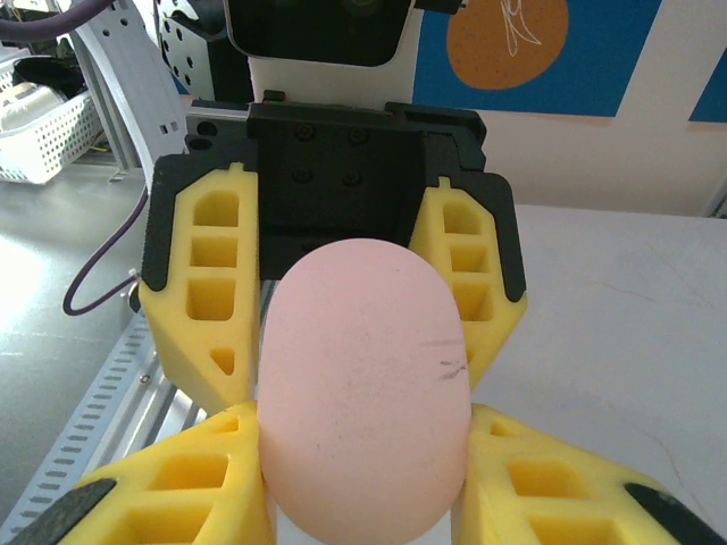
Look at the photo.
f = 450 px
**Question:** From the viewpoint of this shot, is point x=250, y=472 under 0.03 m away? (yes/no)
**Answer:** no

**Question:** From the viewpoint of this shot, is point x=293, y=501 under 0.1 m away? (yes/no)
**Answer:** yes

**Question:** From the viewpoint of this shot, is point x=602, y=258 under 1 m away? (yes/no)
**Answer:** yes

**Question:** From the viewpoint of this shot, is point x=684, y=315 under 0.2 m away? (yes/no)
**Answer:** no

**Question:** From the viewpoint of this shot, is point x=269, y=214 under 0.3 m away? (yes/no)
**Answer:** yes

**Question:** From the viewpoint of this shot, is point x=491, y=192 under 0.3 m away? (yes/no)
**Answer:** yes

